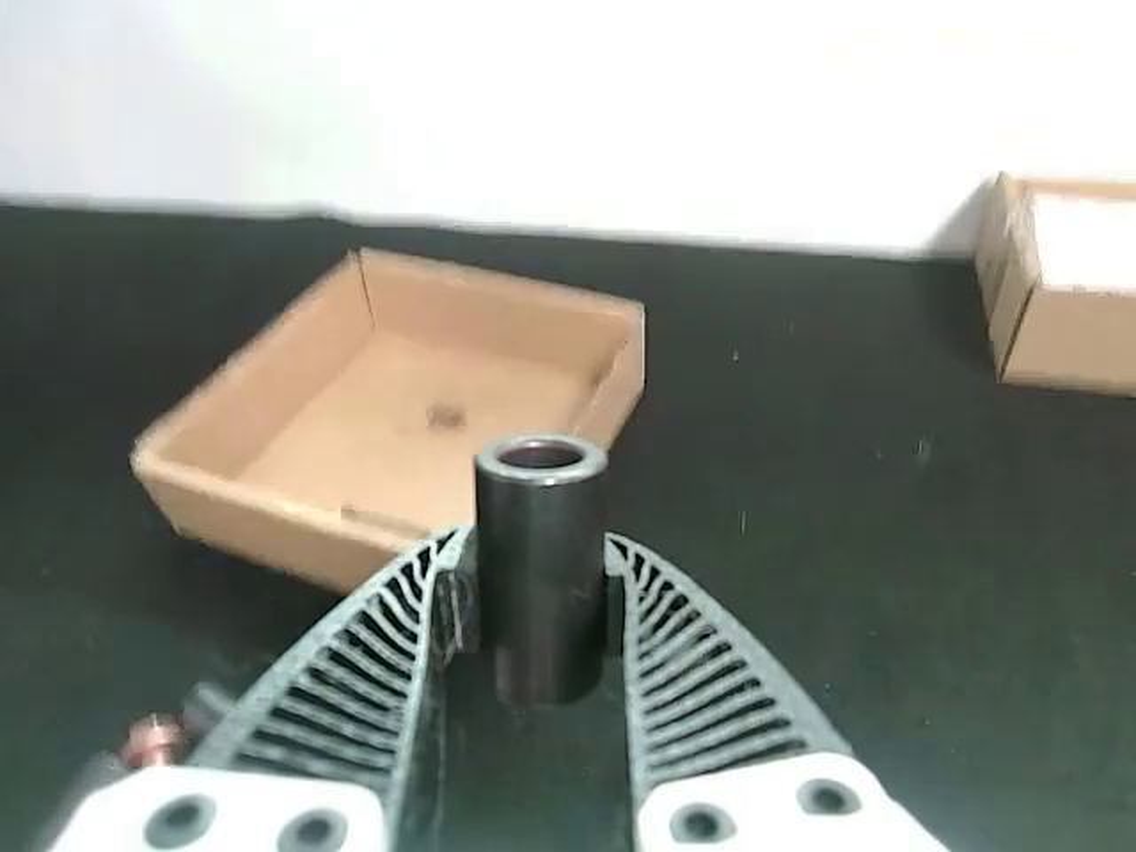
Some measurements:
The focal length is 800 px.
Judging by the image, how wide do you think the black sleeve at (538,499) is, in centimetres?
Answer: 1.9 centimetres
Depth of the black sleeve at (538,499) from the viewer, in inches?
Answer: 4.4 inches
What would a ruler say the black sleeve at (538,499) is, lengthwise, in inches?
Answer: 1.6 inches
